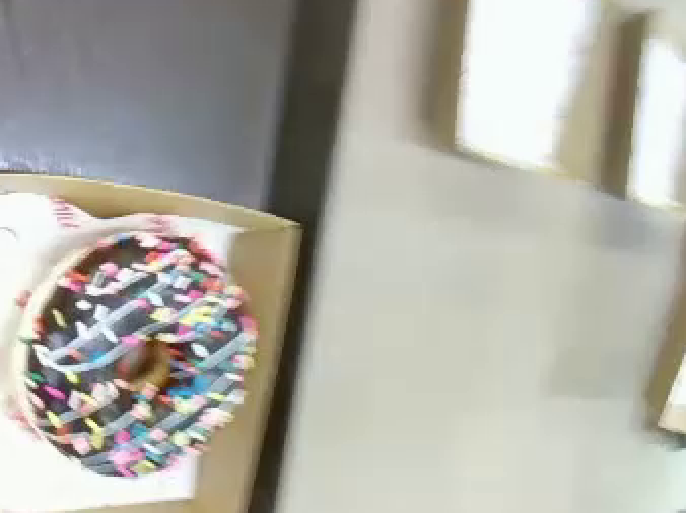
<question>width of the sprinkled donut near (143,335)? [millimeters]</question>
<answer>93 millimeters.</answer>
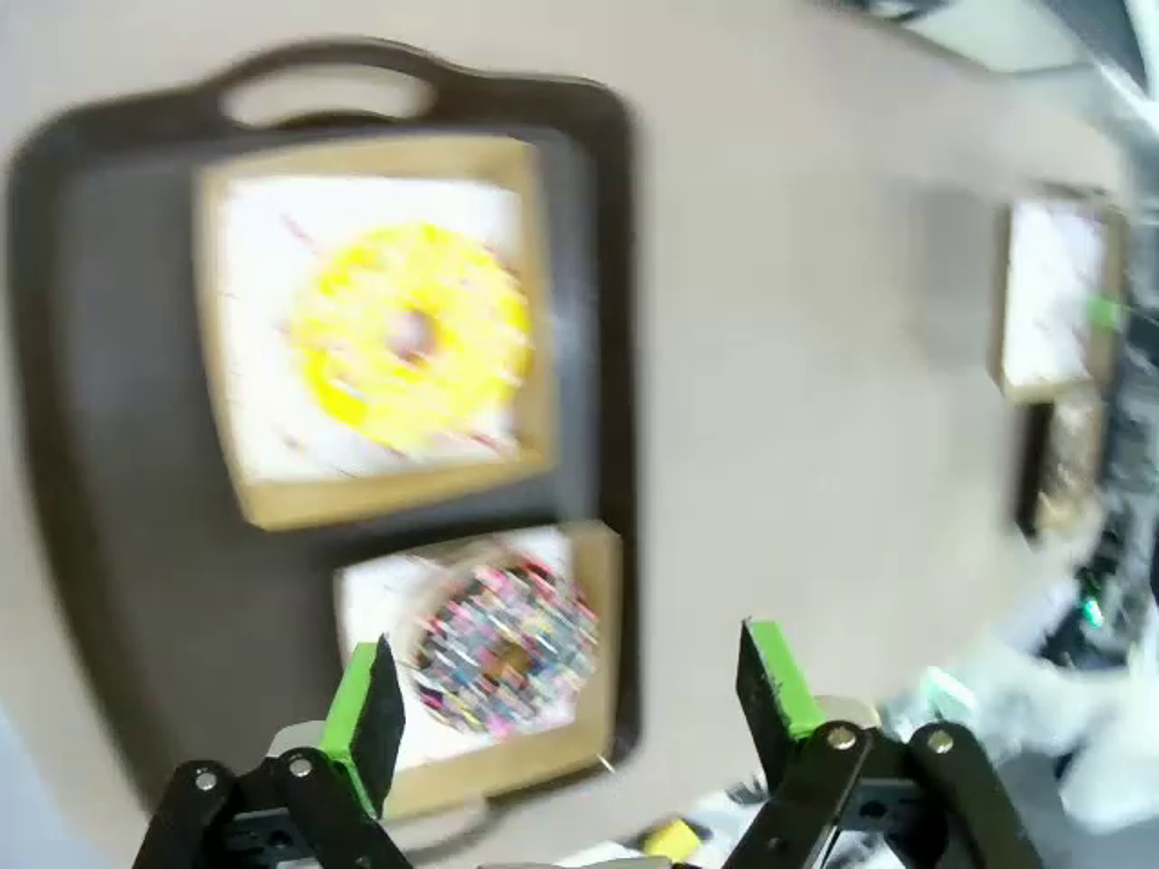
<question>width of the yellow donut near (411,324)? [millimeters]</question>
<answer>93 millimeters.</answer>
